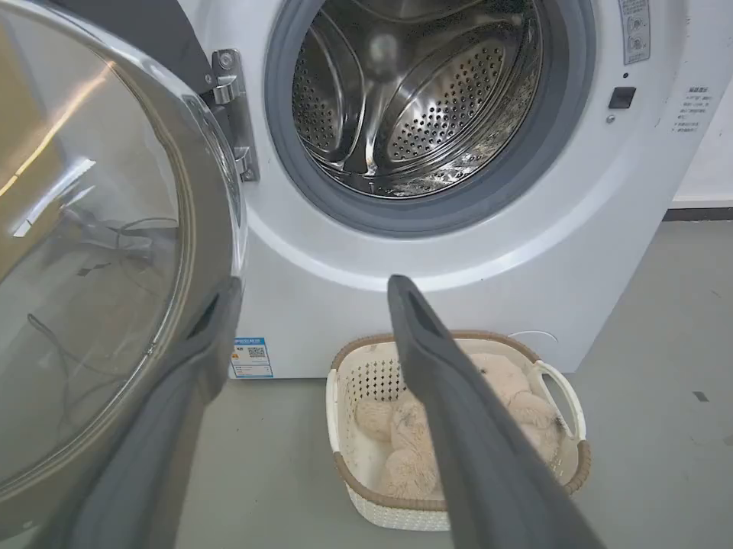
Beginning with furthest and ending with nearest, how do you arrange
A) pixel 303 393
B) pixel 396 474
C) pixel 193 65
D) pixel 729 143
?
pixel 729 143
pixel 303 393
pixel 396 474
pixel 193 65

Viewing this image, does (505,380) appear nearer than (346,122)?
Yes

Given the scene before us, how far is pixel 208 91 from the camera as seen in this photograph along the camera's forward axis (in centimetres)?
31.7

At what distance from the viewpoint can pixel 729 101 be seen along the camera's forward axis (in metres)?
0.905

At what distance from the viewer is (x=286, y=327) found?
56.9cm

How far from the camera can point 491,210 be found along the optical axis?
19.00 inches

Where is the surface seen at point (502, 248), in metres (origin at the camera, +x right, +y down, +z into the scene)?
(0.180, -0.034, 0.519)

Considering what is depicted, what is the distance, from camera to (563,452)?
467 millimetres

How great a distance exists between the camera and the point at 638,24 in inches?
14.28

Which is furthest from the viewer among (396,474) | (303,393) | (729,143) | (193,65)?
(729,143)

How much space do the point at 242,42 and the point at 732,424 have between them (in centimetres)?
90.3

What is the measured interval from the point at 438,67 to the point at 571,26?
392 millimetres

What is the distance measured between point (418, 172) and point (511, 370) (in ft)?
1.502

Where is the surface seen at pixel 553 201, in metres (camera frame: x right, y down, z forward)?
(0.229, -0.090, 0.481)

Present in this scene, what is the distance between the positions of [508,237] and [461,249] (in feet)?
0.200

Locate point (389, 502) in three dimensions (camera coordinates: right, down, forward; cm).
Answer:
(2.4, 24.0, 39.8)

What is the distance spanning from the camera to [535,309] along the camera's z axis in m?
0.572

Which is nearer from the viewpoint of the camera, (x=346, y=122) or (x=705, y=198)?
(x=346, y=122)

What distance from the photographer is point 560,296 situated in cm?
55.8

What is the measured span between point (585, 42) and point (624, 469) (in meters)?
0.581

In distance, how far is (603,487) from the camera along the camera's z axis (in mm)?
562

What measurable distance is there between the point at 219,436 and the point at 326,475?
0.190m
